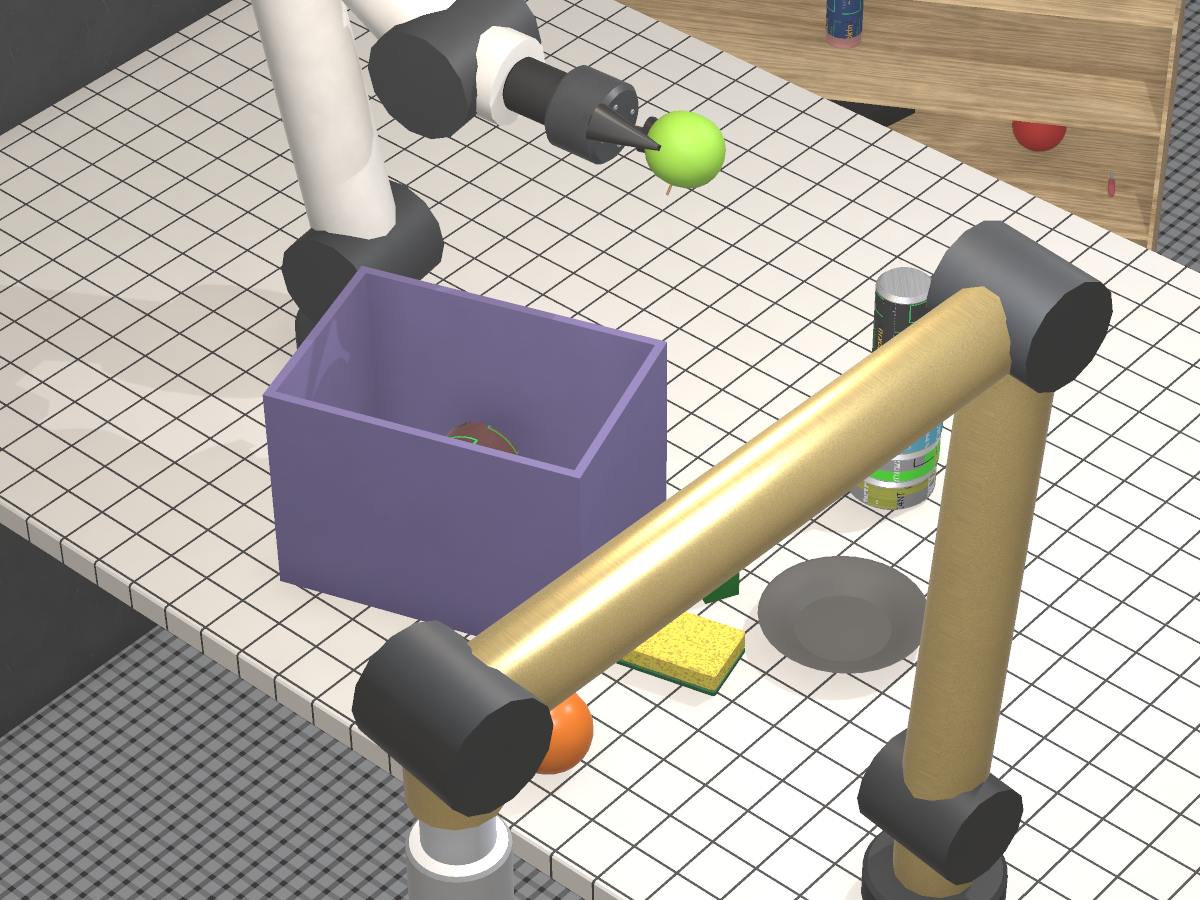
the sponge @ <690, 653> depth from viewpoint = 3.0 metres
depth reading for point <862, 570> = 3.1 metres
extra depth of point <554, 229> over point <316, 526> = 0.5 metres
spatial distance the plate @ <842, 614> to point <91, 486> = 0.7 metres
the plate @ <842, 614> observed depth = 3.1 metres
